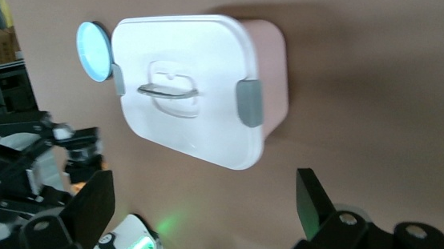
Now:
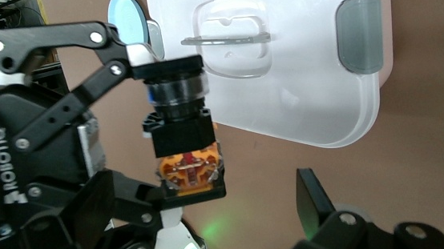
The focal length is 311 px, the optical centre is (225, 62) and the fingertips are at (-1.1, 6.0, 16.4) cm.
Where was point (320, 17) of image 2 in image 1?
[226, 88]
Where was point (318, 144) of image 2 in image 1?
[228, 167]
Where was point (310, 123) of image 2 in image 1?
[222, 153]
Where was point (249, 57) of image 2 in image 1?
[185, 104]
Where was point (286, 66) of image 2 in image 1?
[208, 115]
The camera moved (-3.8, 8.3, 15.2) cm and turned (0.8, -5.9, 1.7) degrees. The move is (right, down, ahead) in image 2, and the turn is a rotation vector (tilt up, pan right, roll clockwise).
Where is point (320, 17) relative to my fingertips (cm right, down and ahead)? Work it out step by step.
In image 1: (226, 88)
Lens distortion: small
With the camera's turn undone = (226, 88) rotated by (-0.8, 5.9, -1.7) degrees = (259, 92)
Parallax in y = 92 - 17 = 75 px
Pixels from centre = 92 - 62 = 30 px
Depth = (focal length · move down - pixels from centre · move ahead) / parallax = (311 · 8.3 - 30 · 15.2) / 75 = (2581.3 - 456) / 75 = 2125.3 / 75 = 28.3 cm
Right of the camera = (x - centre x) · depth / focal length = (320 - 225) · 28.3 / 311 = 8.6 cm
Down from the camera = (y - centre y) · depth / focal length = (17 - 62) · 28.3 / 311 = -4.1 cm
Offset = (right, down, depth) - fingertips = (8.6, -4.1, 28.3) - (-1.1, 6.0, 16.4) = (9.7, -10.1, 11.9) cm
Between the fingers? no
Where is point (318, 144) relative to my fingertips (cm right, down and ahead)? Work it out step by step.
In image 1: (228, 167)
Lens distortion: small
With the camera's turn undone = (228, 167) rotated by (-0.8, 5.9, -1.7) degrees = (263, 172)
Parallax in x = 263 - 318 = -55 px
Pixels from centre = 263 - 225 = 38 px
Depth = (focal length · move right - pixels from centre · move ahead) / parallax = (311 · (-3.8) - 38 · 15.2) / (-55) = (-1181.8 - 577.6) / (-55) = -1759.4 / (-55) = 32.0 cm
Right of the camera = (x - centre x) · depth / focal length = (318 - 225) · 32.0 / 311 = 9.6 cm
Down from the camera = (y - centre y) · depth / focal length = (144 - 62) · 32.0 / 311 = 8.4 cm
Offset = (right, down, depth) - fingertips = (9.6, 8.4, 32.0) - (-1.1, 6.0, 16.4) = (10.7, 2.4, 15.6) cm
Between the fingers? no
